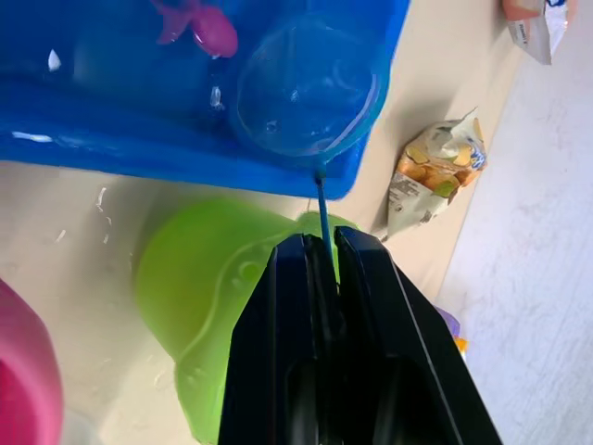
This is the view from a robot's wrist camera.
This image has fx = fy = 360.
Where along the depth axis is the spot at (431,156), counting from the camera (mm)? 346 mm.
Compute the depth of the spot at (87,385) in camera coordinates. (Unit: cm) 19.0 cm.
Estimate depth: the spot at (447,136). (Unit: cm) 33.7 cm.
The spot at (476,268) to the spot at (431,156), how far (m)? 0.385 m.
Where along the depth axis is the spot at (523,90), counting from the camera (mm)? 575 mm.
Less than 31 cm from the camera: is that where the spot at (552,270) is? No.
